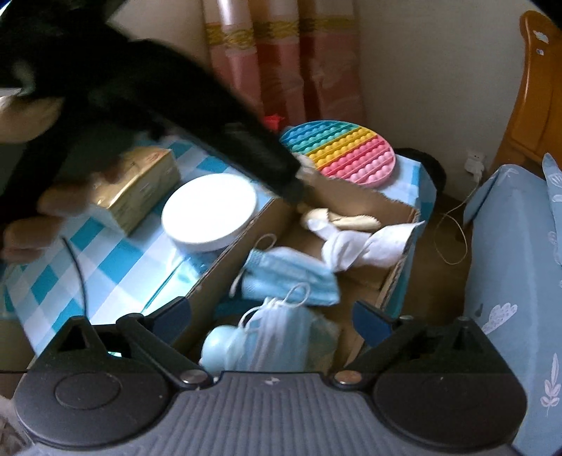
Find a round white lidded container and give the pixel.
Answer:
(209,210)

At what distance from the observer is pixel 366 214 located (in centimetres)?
26.6

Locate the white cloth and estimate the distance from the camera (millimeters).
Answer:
[362,246], 229 millimeters

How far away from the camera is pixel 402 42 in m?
0.67

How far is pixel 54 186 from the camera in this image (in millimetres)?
81

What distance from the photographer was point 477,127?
72.9 centimetres

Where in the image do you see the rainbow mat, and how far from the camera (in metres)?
(341, 151), 0.400 metres

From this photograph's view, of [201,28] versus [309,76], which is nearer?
[201,28]

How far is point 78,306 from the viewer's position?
0.861 ft

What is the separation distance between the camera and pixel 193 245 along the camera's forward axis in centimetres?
22.7

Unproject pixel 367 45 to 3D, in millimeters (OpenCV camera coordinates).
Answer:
(369, -754, 751)

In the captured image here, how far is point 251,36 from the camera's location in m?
0.43

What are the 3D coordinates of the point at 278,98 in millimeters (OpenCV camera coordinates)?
(16, -366, 602)

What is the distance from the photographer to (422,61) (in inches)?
26.93

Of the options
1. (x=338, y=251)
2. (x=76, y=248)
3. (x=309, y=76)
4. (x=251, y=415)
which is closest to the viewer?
(x=251, y=415)

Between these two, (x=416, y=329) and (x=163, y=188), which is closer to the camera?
(x=416, y=329)

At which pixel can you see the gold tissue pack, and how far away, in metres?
(137,186), 0.317 metres

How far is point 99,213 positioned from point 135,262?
0.10 metres

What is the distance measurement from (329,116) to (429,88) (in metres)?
0.46

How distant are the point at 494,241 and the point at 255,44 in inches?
33.43

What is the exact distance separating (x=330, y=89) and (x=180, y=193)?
0.71m
